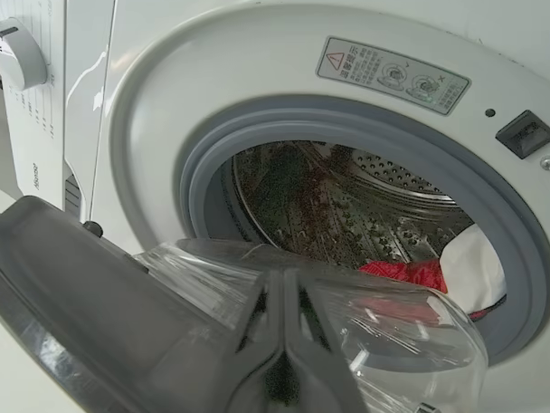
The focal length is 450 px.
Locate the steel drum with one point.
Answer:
(343, 195)

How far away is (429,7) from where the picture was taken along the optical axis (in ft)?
0.611

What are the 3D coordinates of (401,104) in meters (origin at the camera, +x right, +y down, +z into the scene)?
(0.068, -0.055, 0.244)

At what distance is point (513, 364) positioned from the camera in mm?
360

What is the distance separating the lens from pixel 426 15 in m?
0.189

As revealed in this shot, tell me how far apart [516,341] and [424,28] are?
0.254m

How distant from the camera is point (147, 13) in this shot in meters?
0.254

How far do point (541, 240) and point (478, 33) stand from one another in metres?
0.141

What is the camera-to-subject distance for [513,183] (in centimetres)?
24.7

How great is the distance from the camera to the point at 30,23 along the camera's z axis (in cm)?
31.5

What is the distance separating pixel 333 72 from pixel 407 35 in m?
0.046

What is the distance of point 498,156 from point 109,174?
0.963 ft

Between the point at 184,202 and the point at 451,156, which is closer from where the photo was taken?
the point at 451,156

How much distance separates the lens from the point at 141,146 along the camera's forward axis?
1.157ft

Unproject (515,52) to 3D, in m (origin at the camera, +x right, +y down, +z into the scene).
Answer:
(0.098, -0.063, 0.183)

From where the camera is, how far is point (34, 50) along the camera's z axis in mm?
327
